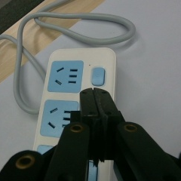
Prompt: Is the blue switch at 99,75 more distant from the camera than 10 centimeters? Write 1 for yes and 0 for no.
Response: 1

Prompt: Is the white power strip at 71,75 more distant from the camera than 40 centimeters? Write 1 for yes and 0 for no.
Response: 0

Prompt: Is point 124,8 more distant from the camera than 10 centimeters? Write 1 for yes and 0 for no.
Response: 1

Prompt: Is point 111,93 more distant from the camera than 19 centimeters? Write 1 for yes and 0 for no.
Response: 0

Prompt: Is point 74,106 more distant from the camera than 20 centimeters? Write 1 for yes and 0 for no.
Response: 0

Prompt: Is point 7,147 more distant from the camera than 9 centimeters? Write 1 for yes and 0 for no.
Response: 1

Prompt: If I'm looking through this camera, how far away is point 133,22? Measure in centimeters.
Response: 20.5

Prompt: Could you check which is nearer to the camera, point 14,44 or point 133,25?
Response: point 133,25

